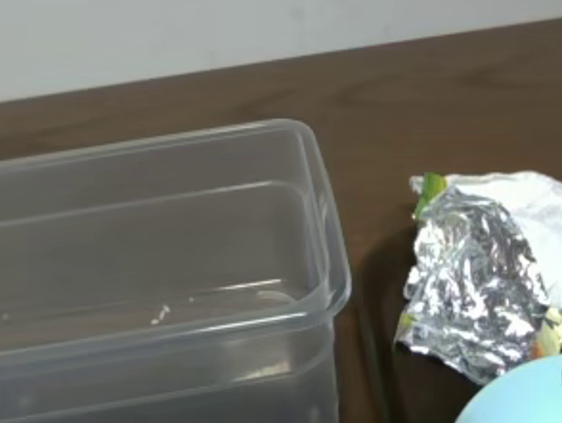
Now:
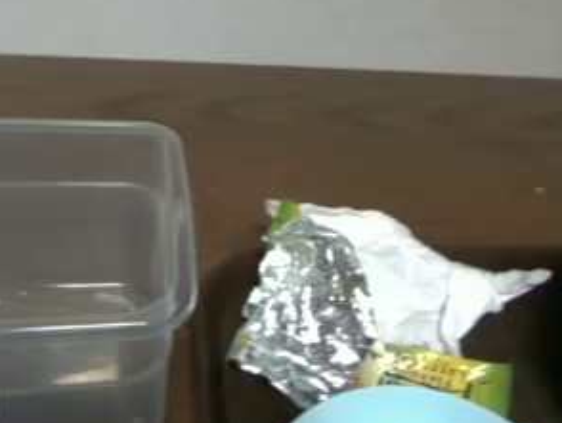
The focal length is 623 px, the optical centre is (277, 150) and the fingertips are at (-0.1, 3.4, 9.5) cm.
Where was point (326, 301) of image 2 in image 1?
[489, 272]
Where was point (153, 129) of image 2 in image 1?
[284, 124]
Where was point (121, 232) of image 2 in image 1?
[270, 229]
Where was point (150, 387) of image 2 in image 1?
[320, 376]
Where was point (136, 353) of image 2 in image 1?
[303, 343]
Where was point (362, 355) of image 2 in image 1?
[537, 324]
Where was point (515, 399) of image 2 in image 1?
out of view
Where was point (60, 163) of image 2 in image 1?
[202, 172]
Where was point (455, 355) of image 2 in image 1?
out of view
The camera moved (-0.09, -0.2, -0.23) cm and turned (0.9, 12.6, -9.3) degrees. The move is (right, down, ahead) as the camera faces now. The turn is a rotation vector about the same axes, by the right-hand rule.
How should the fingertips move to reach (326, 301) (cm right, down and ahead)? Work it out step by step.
Same point in image 1: (489, 272)
Lens distortion: small
With the camera's turn undone = (489, 272) rotated by (-0.9, -12.6, 9.3) degrees = (324, 297)
Disparity in y = 297 - 301 = -4 px, too small to triangulate
Depth by eye ≈ 30.9 cm
Right of the camera = (x - centre x) * depth / focal length = (326 - 277) * 30.9 / 623 = 2.4 cm
Down from the camera = (y - centre y) * depth / focal length = (301 - 150) * 30.9 / 623 = 7.5 cm
From the fingertips = (right, down, depth) - fingertips = (2.4, 7.5, 30.9) - (-0.1, 3.4, 9.5) = (2.5, 4.1, 21.4) cm
Between the fingers? no
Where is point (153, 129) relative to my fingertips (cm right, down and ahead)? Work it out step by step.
Same point in image 1: (284, 124)
Lens distortion: small
With the camera's turn undone = (284, 124) rotated by (-0.9, -12.6, 9.3) degrees = (149, 124)
Disparity in y = 124 - 129 = -5 px, too small to triangulate
Depth by eye ≈ 29.4 cm
Right of the camera = (x - centre x) * depth / focal length = (153 - 277) * 29.4 / 623 = -5.9 cm
Down from the camera = (y - centre y) * depth / focal length = (129 - 150) * 29.4 / 623 = -1.0 cm
From the fingertips = (right, down, depth) - fingertips = (-5.9, -1.0, 29.4) - (-0.1, 3.4, 9.5) = (-5.8, -4.4, 19.9) cm
Between the fingers? no
